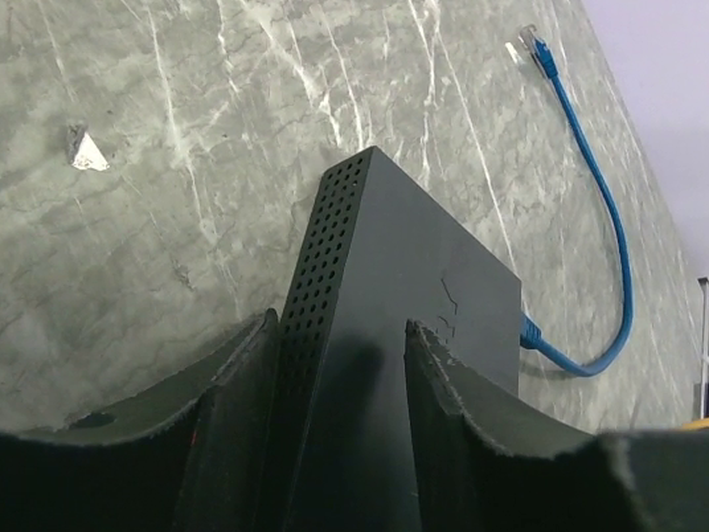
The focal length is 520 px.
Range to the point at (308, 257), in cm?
About 16.8 cm

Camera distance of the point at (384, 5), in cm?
About 25.3 cm

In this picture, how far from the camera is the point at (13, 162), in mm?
About 118 mm

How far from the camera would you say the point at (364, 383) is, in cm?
About 14.4 cm

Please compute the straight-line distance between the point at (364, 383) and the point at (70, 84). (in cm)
About 11.0 cm

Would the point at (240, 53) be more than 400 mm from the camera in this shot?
Nope

